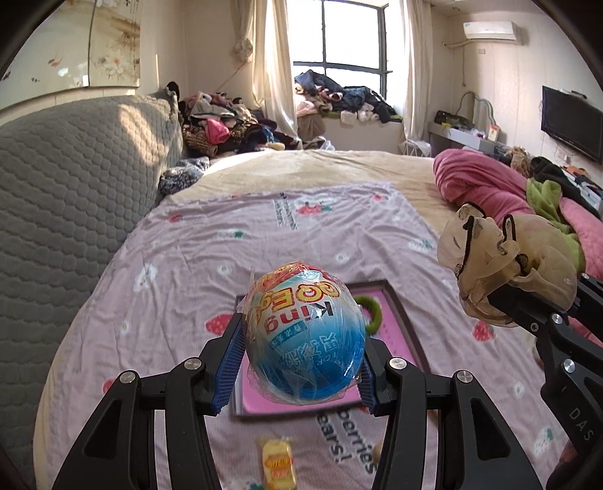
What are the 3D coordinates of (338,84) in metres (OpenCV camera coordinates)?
(0.529, -2.244, 2.358)

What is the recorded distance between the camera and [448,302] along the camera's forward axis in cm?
42.2

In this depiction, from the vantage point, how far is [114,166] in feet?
2.106

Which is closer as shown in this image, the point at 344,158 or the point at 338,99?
the point at 344,158

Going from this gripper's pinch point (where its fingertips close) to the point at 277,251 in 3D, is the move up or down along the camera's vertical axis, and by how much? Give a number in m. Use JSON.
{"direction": "up", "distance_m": 0.053}

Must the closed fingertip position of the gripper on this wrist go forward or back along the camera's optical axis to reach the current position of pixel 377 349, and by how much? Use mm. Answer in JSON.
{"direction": "back", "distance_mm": 46}

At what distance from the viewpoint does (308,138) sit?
2349 mm

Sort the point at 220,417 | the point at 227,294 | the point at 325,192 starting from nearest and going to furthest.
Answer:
the point at 220,417 < the point at 227,294 < the point at 325,192

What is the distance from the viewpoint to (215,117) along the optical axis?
1447 mm

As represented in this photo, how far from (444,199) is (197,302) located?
983 mm

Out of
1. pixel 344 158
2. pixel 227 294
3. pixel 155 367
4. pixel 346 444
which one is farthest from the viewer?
pixel 344 158

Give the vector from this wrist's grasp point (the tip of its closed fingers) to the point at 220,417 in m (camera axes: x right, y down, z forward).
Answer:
(-0.115, 0.202, 0.143)

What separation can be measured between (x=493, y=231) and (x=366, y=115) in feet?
9.445

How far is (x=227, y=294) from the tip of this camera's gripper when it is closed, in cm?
36.8

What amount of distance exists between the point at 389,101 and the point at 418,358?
347.4 cm

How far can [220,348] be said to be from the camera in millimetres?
84

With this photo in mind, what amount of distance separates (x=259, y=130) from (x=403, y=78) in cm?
203.9

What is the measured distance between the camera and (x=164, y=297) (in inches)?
17.76

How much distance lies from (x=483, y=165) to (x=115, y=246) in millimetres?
1387

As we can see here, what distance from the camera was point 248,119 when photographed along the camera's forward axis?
5.348ft

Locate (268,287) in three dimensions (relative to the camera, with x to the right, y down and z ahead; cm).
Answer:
(-1.2, 1.2, 9.6)

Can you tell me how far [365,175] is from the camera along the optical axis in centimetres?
105.6

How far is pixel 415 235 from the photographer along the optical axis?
611mm

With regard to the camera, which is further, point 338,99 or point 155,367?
point 338,99

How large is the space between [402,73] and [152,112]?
2769mm

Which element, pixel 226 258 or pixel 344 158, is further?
pixel 344 158

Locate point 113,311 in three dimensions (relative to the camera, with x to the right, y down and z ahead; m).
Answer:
(-0.423, 0.120, 0.400)
